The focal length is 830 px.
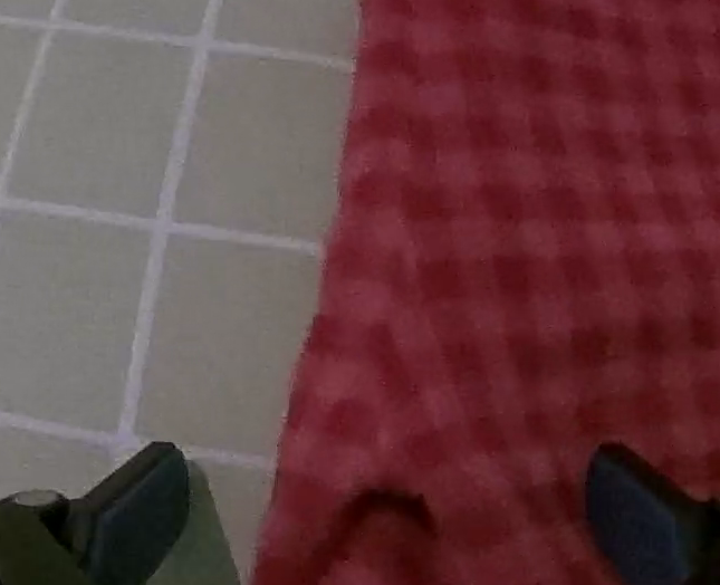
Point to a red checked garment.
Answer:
(679,32)

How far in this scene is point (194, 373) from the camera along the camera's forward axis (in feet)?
0.560

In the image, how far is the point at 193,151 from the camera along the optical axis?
18.4 cm

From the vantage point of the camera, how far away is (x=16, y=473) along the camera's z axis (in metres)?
0.159

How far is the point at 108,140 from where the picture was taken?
7.14 inches

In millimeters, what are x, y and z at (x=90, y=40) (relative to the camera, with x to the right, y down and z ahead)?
(-66, -60, 187)

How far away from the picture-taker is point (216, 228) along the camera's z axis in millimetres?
179

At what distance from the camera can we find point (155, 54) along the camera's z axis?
0.189 meters

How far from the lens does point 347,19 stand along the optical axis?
198 millimetres

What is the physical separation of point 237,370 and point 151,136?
5.7cm

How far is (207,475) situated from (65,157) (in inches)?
3.04

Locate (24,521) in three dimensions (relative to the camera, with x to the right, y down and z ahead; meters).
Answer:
(-0.040, 0.028, 0.092)

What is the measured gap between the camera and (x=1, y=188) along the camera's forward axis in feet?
0.575
